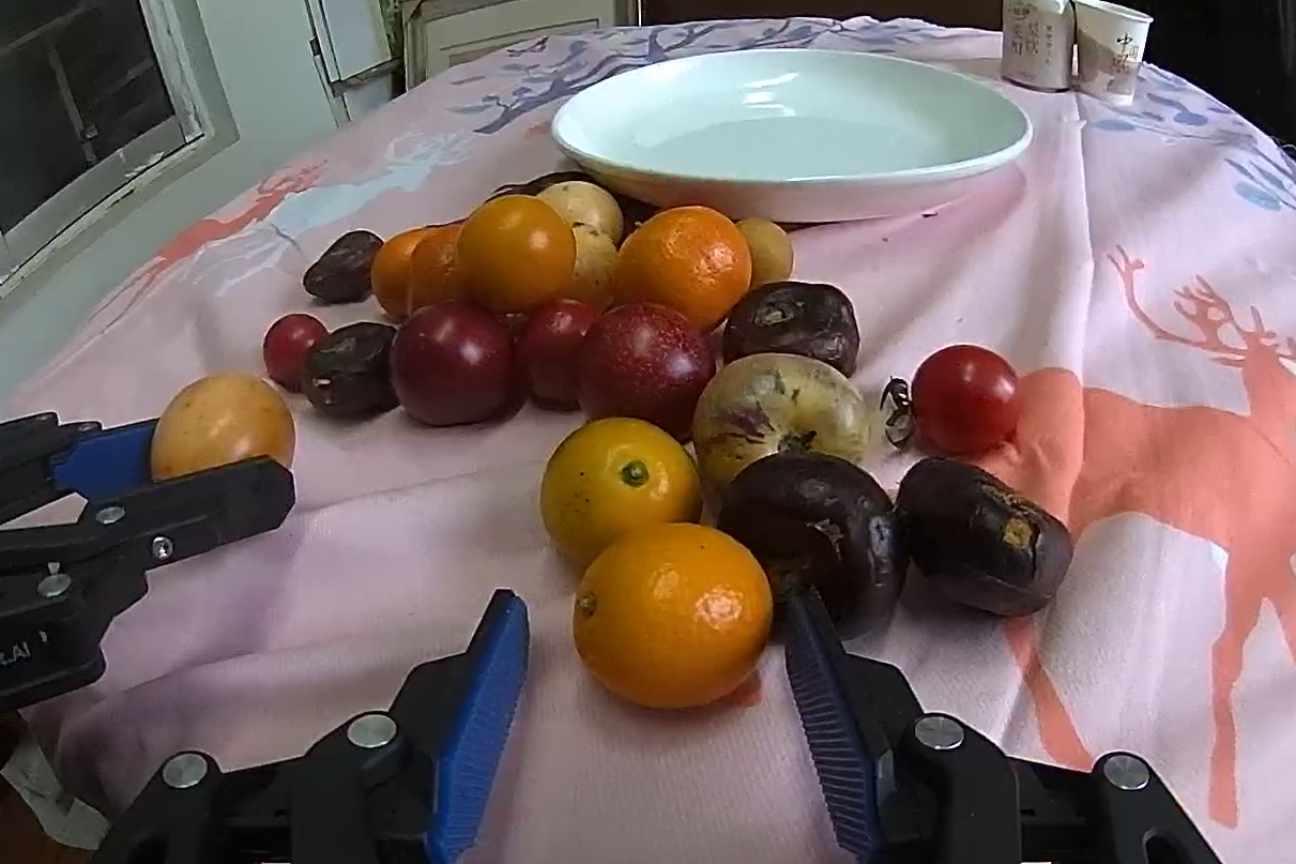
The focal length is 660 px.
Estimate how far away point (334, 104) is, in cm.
131.7
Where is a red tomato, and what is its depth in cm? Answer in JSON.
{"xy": [966, 389], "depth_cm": 15.6}
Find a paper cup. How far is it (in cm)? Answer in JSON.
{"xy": [1110, 31], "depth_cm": 35.7}
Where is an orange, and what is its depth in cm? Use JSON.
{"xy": [675, 606], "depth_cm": 10.7}
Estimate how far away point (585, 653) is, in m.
0.113
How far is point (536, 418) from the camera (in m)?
0.201
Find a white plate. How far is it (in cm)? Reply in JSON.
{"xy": [759, 132], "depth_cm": 35.5}
